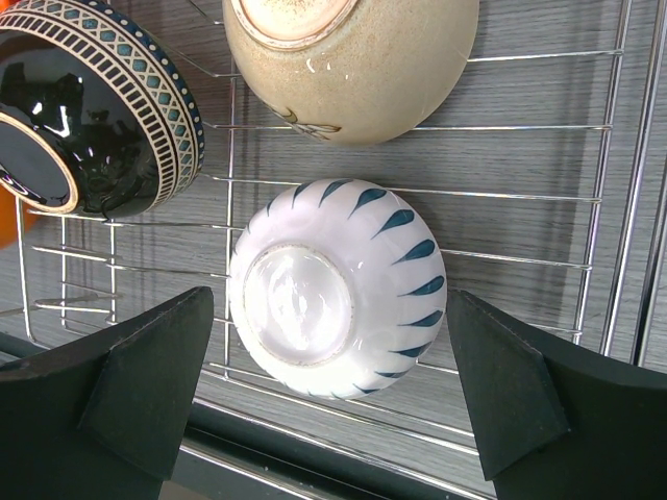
d(the dark patterned bowl at x=94, y=115, point x=2, y=348) (inches): 15.2
the upturned white bowl at x=334, y=286–the dish rack at x=521, y=196 distance (inches): 3.9
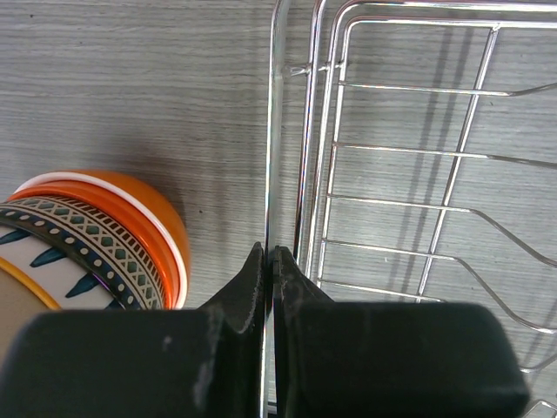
d(the orange bowl at x=155, y=218, point x=132, y=24) (inches): 4.4
point x=70, y=151–point x=391, y=294 distance (inches): 9.7
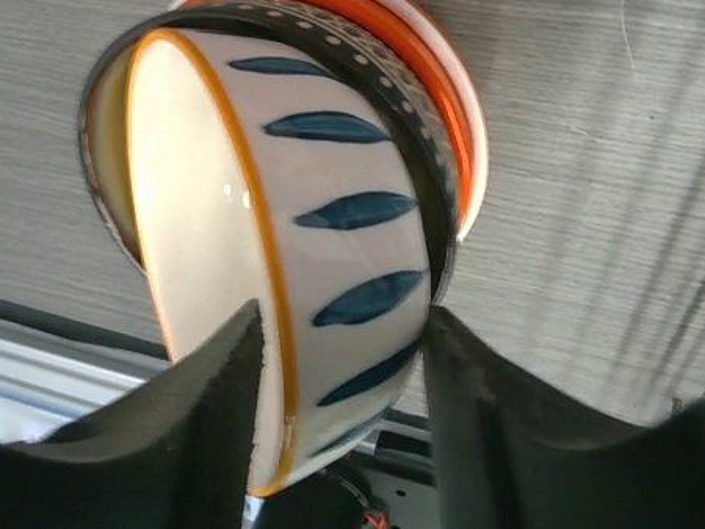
d(point x=644, y=331, the dark bowl at x=384, y=79) (inches): 7.3
point x=569, y=230–point x=43, y=193 distance (inches): 10.6
